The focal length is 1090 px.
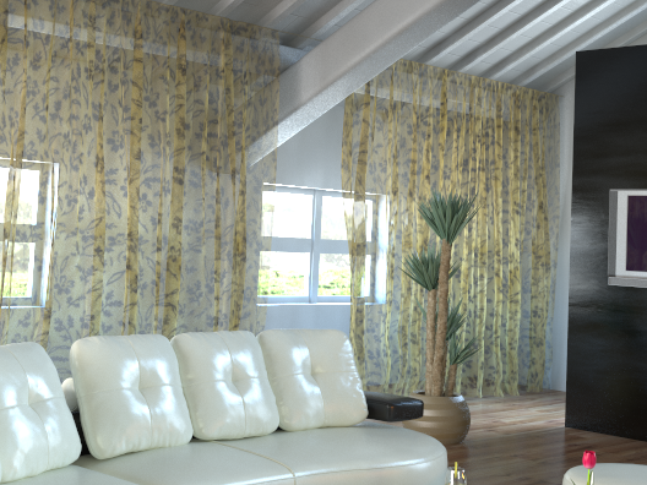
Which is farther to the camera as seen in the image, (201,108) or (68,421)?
(201,108)

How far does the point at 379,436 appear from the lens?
4613mm

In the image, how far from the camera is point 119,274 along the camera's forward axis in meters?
11.1

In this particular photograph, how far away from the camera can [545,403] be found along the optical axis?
8.76m

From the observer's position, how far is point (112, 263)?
1114 centimetres

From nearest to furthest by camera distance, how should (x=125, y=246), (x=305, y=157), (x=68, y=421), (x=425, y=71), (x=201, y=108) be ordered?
(x=68, y=421) → (x=305, y=157) → (x=125, y=246) → (x=201, y=108) → (x=425, y=71)

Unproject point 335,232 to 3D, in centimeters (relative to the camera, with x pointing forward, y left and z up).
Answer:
(909, -9, 9)

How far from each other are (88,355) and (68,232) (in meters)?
7.12

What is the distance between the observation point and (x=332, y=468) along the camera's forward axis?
4.12m

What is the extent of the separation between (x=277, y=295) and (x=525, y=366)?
8.48m

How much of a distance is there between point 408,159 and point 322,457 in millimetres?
10668

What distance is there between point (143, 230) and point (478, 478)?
6.34 m

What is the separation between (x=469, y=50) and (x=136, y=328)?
4.04 meters

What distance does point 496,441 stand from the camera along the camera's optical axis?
6936 mm

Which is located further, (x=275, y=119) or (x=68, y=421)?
(x=275, y=119)

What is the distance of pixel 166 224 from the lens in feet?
36.6

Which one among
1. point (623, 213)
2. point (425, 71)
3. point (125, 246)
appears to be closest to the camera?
point (623, 213)

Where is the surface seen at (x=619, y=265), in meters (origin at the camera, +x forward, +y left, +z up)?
(7.34, -1.96, -0.14)

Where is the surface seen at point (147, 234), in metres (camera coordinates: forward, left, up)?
(11.41, 1.85, 0.08)

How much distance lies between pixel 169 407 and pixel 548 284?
18534 mm

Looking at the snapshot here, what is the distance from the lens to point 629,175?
24.1 feet

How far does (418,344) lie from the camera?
1899 cm
